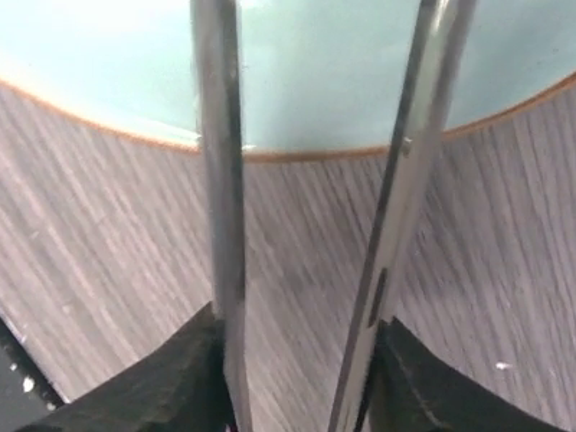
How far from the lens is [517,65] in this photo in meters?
0.108

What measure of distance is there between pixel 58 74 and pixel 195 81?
0.081ft

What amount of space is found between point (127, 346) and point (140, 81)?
87 mm

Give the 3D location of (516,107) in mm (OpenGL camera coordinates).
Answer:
(40, 19, -109)

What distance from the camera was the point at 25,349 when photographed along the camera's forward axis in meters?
0.182

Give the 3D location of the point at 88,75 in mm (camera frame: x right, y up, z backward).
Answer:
(-37, 26, -118)

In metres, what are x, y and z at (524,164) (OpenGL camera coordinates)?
(0.053, 0.011, -0.138)

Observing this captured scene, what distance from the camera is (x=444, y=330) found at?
16.1cm

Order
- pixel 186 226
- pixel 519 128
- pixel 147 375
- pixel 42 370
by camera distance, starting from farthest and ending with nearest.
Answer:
pixel 42 370, pixel 186 226, pixel 519 128, pixel 147 375

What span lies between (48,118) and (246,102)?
0.056 m

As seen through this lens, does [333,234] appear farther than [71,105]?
Yes

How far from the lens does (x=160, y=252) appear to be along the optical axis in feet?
0.525

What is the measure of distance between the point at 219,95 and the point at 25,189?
0.213 feet

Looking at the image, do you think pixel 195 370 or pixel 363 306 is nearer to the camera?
pixel 195 370

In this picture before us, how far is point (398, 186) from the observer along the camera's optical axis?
0.141 meters

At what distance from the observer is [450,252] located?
0.150m

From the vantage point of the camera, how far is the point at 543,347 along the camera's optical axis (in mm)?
160

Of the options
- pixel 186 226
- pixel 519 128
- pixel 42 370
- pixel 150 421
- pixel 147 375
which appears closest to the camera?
pixel 150 421

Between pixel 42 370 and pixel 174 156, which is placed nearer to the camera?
pixel 174 156

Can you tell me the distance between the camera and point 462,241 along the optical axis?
0.149m

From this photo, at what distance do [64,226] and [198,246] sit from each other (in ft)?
0.114

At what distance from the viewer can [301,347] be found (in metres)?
0.170

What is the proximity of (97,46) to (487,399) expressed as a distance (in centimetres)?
9.1
